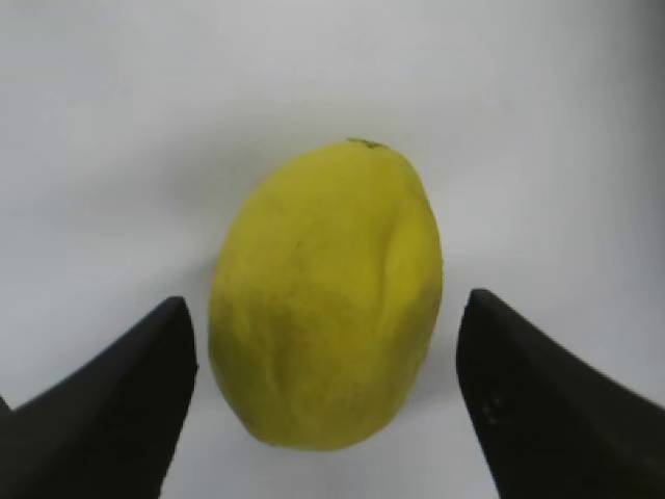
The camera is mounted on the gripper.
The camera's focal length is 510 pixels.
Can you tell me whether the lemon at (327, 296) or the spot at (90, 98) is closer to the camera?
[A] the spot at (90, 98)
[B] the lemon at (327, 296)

[B]

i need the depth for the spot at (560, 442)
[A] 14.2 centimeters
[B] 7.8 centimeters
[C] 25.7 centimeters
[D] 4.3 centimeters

[B]

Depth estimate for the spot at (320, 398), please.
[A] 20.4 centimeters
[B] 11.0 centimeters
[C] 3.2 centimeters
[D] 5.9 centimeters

[B]

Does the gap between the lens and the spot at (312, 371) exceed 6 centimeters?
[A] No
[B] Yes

[B]

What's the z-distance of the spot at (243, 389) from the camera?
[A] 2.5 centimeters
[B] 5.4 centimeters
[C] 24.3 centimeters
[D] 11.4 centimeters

[D]

